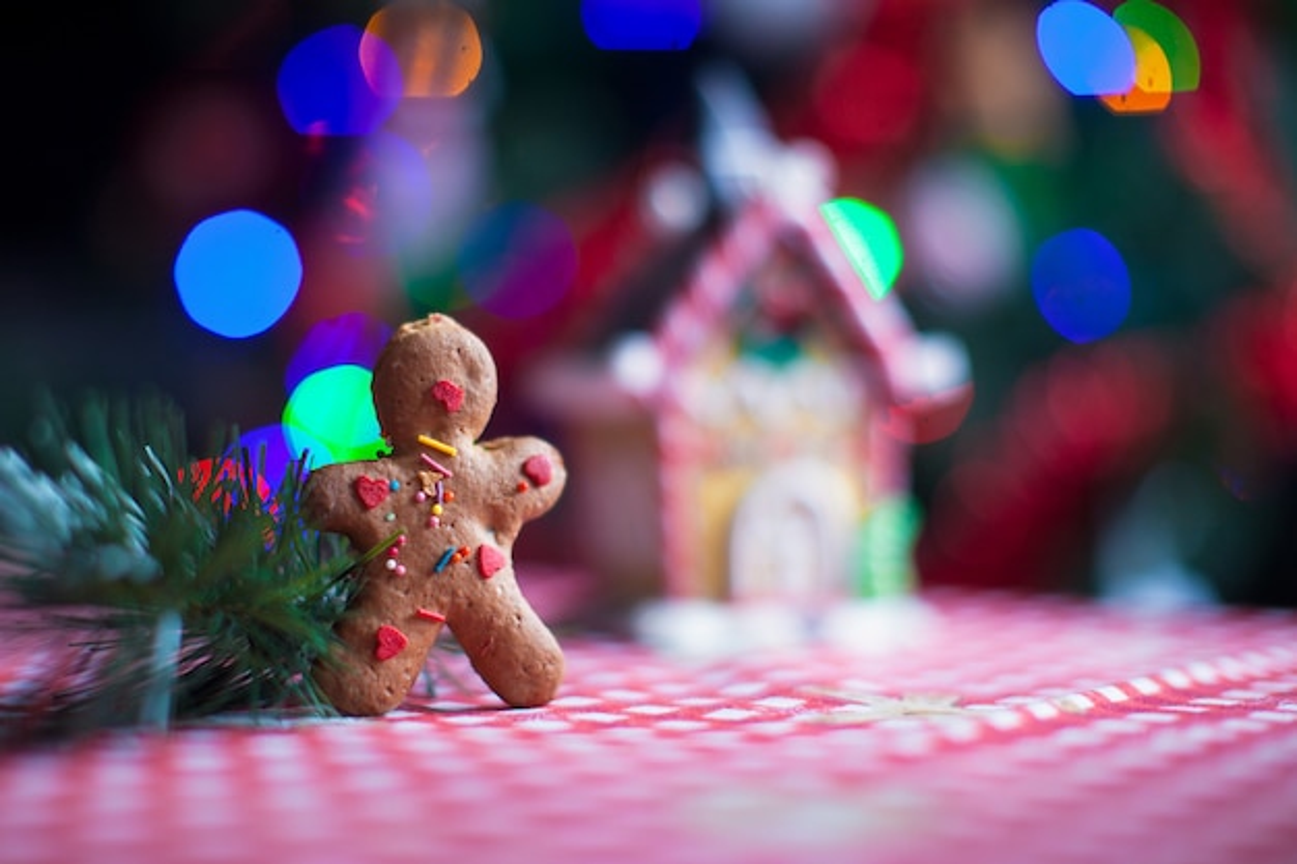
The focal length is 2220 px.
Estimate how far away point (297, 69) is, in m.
1.012
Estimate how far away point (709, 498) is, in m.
0.715
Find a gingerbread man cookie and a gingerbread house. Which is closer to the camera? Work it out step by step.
Gingerbread man cookie: at (438, 531), depth ≈ 55.0 cm
Gingerbread house: at (751, 419), depth ≈ 72.3 cm
Comparison: 55.0 < 72.3
Closer to the camera: gingerbread man cookie
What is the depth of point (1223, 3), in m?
0.902
